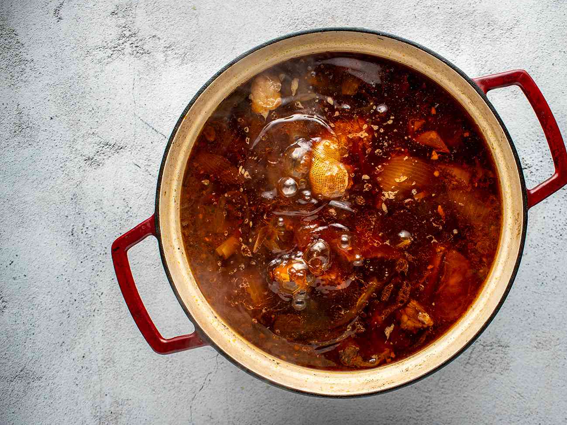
[INFO] the pot handle at (136, 299) real-world length (meters): 0.094
[INFO] the red cast iron pot span across (meters): 0.347
[INFO] the pot handle at (136, 299) → the onion piece at (403, 176) length (meters): 0.220
